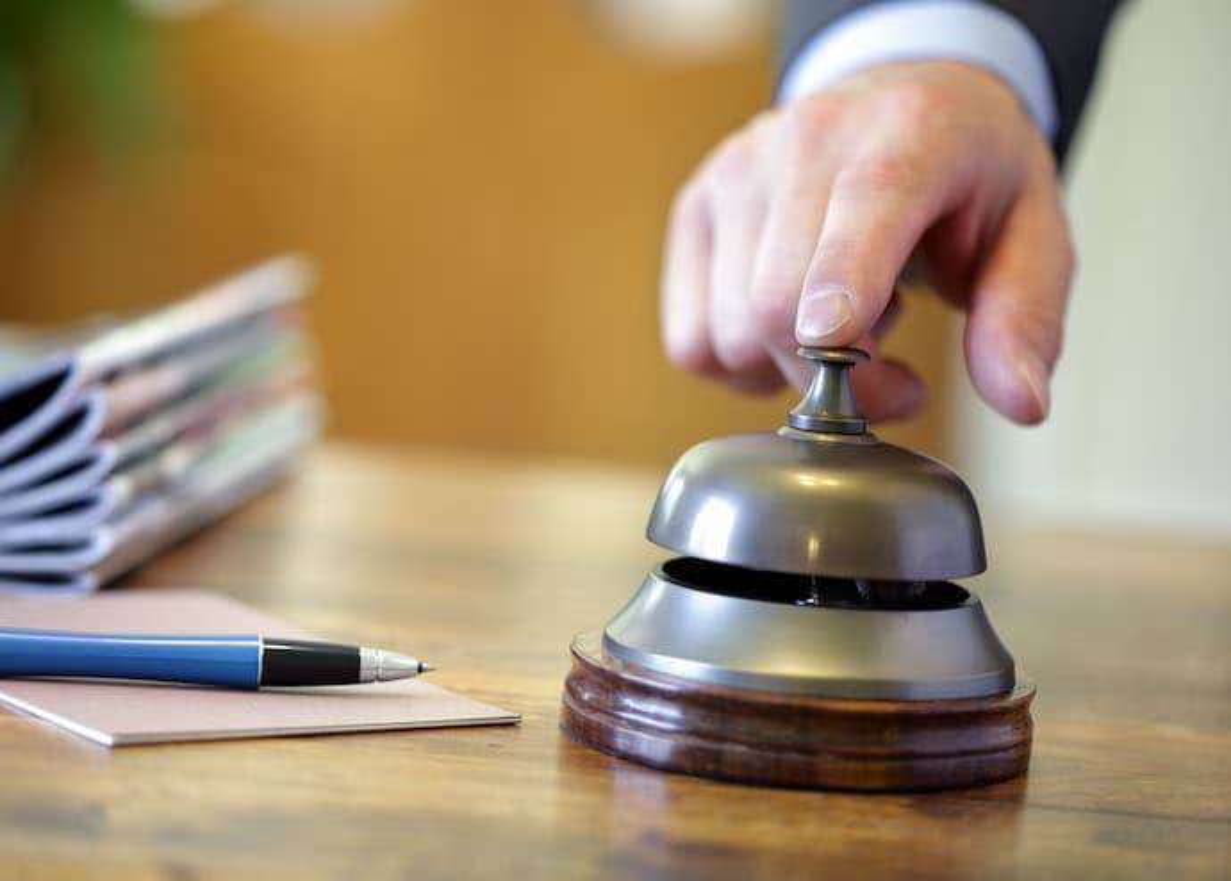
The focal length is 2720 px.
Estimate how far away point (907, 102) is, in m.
0.91
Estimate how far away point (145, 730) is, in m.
0.64
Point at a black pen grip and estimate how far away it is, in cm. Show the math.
Pixel: (307, 662)
Edge pixels: (261, 660), (357, 664)
Span in pixels = √((357 - 261)² + (664 - 660)²) = 96 px
True span ≈ 2.4 cm
Distance from the camera = focal length · true span / span in pixels = 2720 · 2.4 / 96 = 68.0 cm
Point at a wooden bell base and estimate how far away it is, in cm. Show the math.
Pixel: (793, 732)
Edge pixels: (564, 707), (1028, 753)
Span in pixels = √((1028 - 564)² + (753 - 707)²) = 466 px
True span ≈ 11.1 cm
Distance from the camera = focal length · true span / span in pixels = 2720 · 11.1 / 466 = 64.8 cm
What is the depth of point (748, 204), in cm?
92.8
